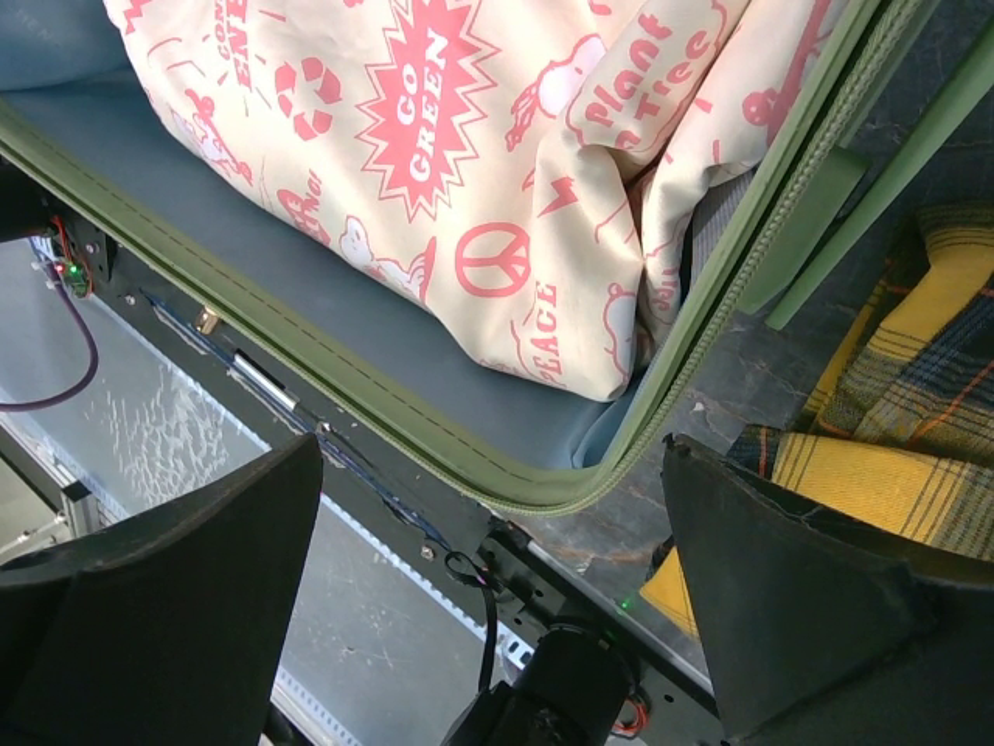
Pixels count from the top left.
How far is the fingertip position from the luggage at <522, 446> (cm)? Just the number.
8.2
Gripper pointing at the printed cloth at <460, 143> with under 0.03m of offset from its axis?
yes
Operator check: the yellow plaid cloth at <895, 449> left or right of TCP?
right
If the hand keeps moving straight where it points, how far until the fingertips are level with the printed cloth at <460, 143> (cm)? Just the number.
11.2
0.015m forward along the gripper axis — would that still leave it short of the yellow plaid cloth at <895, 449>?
yes
